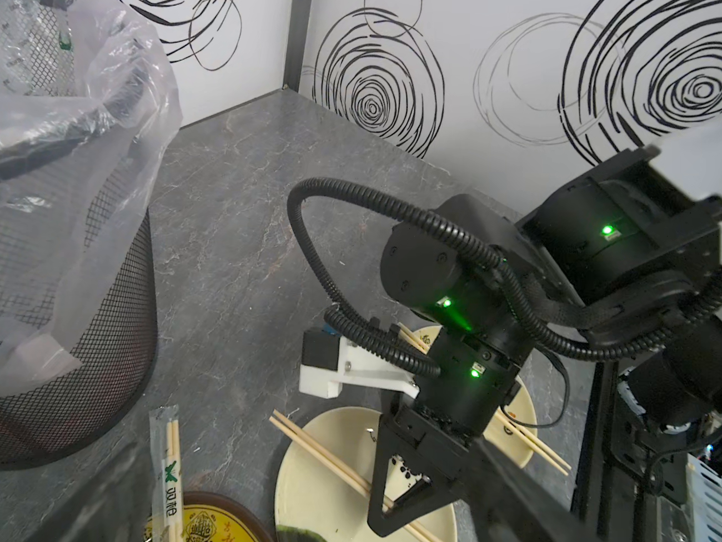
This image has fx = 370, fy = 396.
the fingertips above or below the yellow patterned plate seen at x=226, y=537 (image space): Above.
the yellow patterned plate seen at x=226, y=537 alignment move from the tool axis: Left 2.4 inches; down 8.9 inches.
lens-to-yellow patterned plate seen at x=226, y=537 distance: 11.2 inches.
